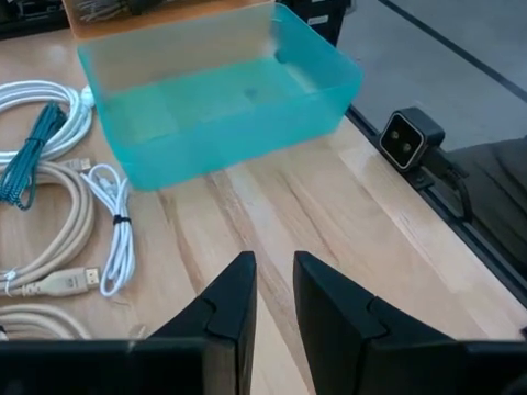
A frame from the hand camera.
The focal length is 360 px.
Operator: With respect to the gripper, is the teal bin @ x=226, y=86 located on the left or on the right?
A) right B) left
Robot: B
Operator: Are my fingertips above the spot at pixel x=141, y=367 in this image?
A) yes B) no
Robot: A
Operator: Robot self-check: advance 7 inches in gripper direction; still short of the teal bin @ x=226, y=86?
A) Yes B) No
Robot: A
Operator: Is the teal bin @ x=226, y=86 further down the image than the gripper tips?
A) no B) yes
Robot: A
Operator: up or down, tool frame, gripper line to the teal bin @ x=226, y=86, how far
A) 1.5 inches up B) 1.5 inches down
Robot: A
